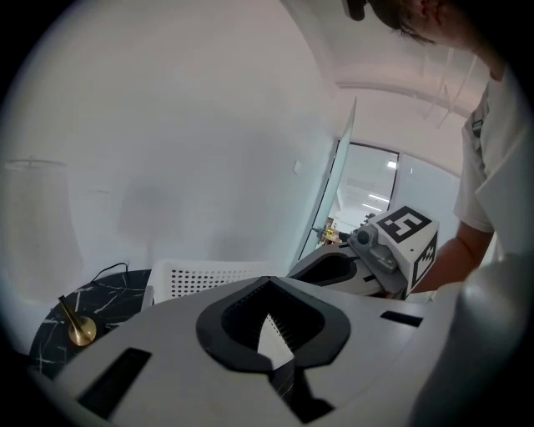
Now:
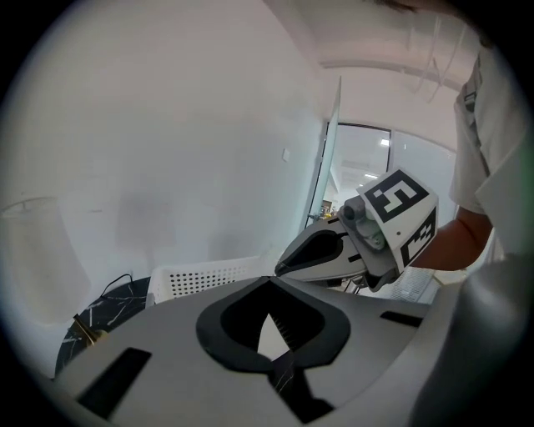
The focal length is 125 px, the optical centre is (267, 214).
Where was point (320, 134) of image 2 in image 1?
[330, 151]
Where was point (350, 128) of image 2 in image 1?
[360, 147]
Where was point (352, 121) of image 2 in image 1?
[362, 141]
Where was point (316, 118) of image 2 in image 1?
[328, 135]
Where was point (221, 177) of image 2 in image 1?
[233, 179]
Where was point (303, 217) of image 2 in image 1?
[306, 229]
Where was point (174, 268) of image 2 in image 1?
[177, 264]
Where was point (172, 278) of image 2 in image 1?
[173, 273]
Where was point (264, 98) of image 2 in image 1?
[283, 110]
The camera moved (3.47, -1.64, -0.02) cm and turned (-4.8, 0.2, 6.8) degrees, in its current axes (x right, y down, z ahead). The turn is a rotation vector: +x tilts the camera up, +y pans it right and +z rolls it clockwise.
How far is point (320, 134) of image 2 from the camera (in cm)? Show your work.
In image 1: (330, 151)
Lens distortion: too large to triangulate
Estimated depth ≈ 144.4 cm
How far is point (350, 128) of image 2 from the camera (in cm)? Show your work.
In image 1: (360, 147)
Lens distortion: too large to triangulate
Estimated depth ≈ 137.8 cm
